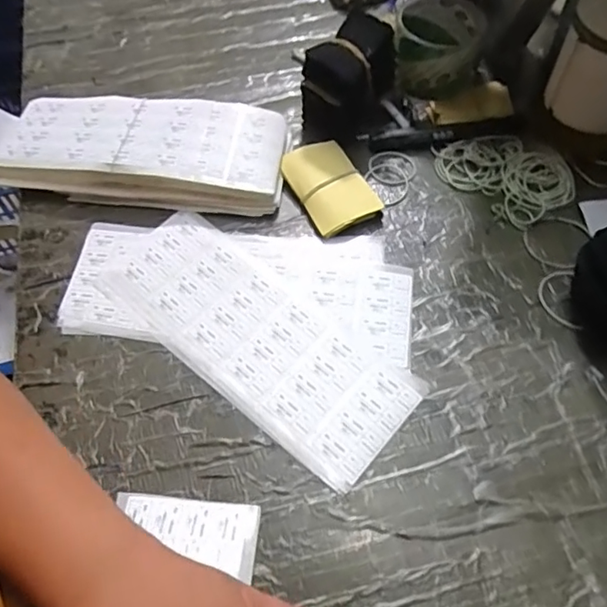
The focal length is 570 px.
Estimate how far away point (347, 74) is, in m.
0.49
